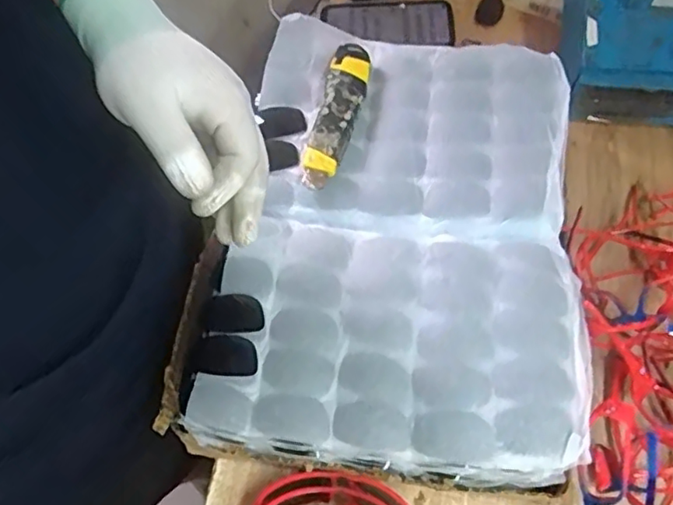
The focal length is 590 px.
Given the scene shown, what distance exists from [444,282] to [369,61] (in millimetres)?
238

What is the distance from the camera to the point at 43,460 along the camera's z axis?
0.482 m

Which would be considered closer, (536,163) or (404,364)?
(404,364)

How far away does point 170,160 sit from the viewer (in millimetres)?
316

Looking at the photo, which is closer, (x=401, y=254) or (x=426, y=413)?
(x=426, y=413)

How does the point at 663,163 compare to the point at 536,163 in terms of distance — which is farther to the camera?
the point at 663,163

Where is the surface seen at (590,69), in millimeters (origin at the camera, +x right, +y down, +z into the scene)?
(256, -184, 600)

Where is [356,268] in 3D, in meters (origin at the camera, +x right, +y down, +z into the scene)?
(0.016, 0.013, 0.479)

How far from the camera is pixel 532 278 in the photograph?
47.0 cm

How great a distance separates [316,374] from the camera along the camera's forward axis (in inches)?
17.65

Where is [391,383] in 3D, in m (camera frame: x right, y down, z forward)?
(0.040, 0.096, 0.439)

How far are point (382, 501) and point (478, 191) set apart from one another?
0.867ft

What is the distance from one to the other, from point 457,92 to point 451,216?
0.126m

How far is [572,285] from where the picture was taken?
1.526 feet

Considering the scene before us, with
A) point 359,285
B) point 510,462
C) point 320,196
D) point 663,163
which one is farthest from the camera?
point 663,163

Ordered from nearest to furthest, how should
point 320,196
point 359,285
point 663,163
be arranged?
point 359,285 → point 320,196 → point 663,163

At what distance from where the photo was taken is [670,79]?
0.582 m

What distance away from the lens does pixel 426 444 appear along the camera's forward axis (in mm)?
418

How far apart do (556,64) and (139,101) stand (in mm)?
398

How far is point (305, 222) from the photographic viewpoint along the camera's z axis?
1.718ft

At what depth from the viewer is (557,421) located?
1.359 ft

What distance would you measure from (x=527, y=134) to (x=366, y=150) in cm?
14.1

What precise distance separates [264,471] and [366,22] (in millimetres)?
534
